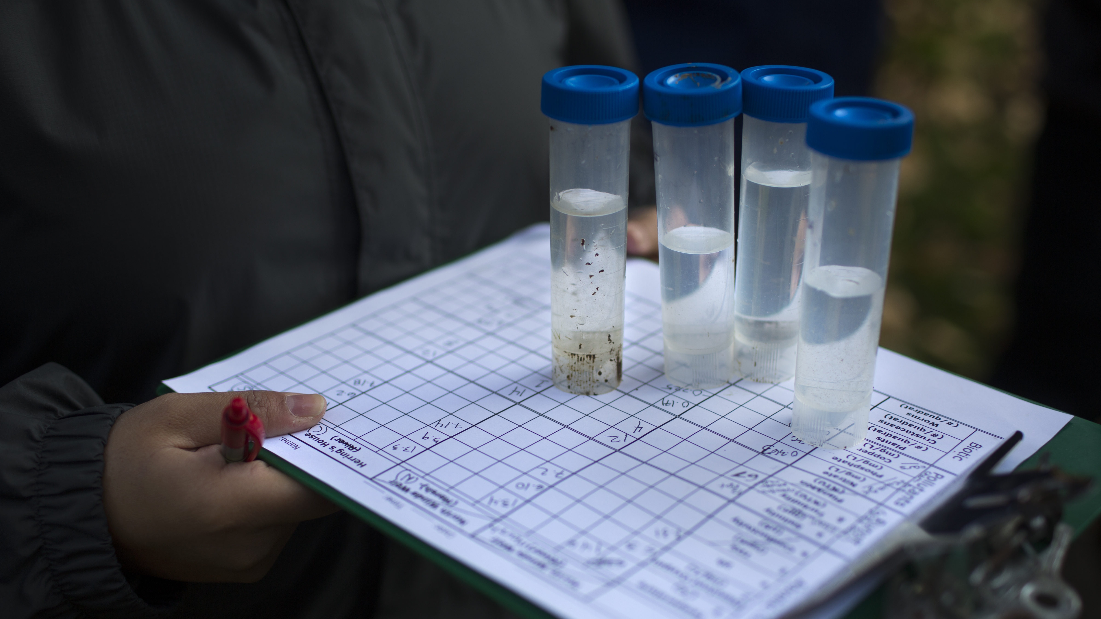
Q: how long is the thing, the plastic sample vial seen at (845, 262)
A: Approx. 11.6 centimetres
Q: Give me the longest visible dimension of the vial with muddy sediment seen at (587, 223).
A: Approx. 11.9 centimetres
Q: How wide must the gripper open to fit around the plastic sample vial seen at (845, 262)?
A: Approx. 2.7 centimetres
